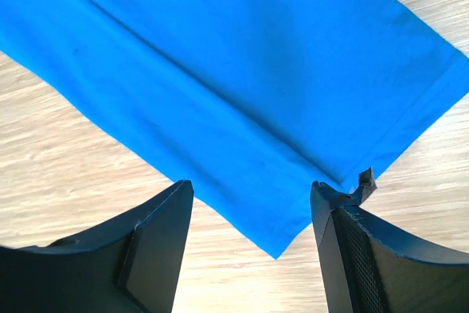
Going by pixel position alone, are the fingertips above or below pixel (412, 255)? Above.
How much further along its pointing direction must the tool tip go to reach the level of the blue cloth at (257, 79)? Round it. 4 inches.
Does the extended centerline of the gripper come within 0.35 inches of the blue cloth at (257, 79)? No.
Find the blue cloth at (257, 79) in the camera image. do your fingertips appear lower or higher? Lower.
